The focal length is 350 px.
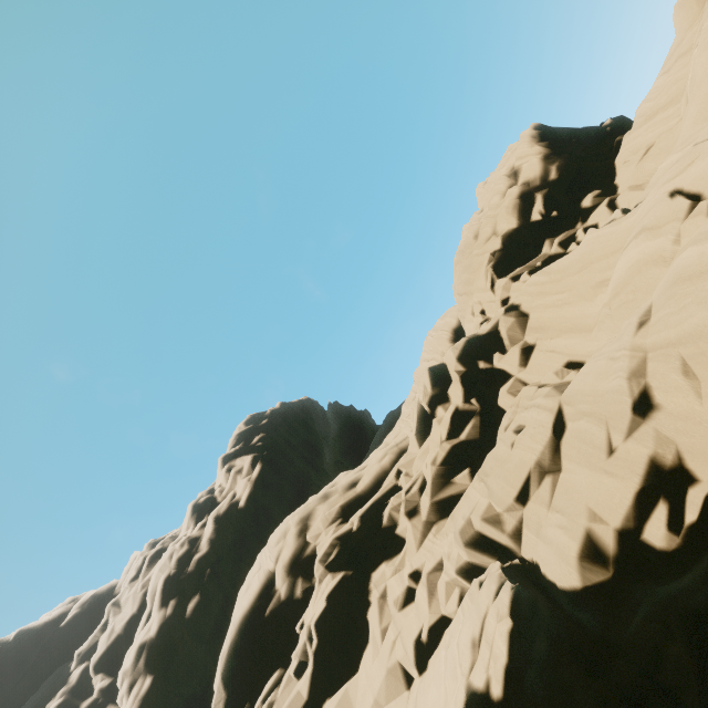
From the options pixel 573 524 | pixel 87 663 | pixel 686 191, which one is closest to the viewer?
pixel 573 524

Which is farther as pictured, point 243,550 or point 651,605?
point 243,550

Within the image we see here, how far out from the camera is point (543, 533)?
9.59 metres

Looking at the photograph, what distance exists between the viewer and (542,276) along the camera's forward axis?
50.3ft

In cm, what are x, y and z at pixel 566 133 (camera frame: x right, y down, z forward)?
(1393, -1444, 2316)

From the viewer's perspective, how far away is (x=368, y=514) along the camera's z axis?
18375 millimetres

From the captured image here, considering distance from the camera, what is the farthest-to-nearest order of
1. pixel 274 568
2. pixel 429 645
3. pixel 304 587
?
pixel 274 568 → pixel 304 587 → pixel 429 645

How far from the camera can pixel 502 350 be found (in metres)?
16.6

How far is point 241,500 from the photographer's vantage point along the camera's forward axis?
40625mm

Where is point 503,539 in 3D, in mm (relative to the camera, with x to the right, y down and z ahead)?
(4711, 5823, 11125)

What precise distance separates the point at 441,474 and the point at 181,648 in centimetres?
3517

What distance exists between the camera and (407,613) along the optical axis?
14.3m

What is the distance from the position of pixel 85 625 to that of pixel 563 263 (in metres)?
92.7

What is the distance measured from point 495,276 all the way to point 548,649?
1646cm

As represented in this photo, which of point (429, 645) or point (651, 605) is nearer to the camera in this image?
point (651, 605)

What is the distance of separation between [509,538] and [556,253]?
13998 mm

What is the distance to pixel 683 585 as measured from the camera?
842 centimetres

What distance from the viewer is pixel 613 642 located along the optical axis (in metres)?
8.59

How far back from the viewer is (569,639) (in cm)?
881

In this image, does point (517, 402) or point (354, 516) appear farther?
point (354, 516)

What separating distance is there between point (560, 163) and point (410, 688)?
87.4 feet

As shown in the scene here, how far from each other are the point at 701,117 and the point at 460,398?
1390 centimetres

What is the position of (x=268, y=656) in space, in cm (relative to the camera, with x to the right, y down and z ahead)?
(-479, 1689, 1977)
